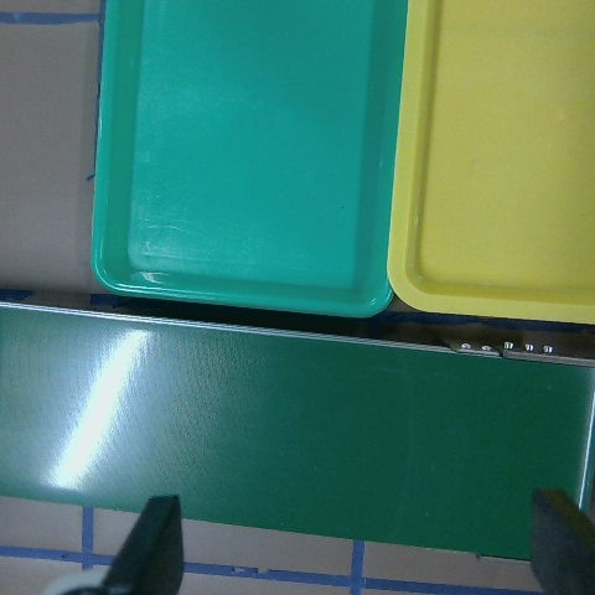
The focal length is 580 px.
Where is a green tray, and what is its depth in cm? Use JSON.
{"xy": [248, 127], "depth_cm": 48.3}
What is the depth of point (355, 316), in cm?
46.7
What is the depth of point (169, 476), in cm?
43.9
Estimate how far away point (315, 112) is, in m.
0.48
